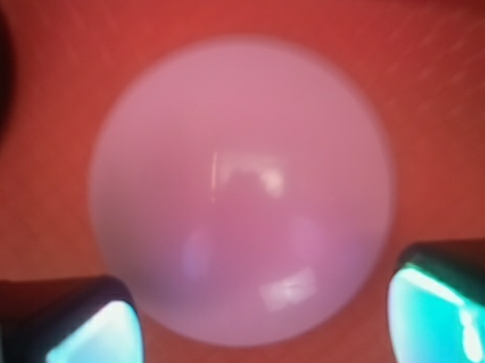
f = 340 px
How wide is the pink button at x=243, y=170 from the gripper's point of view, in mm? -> It measures about 100 mm.
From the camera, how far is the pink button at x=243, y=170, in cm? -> 11 cm.
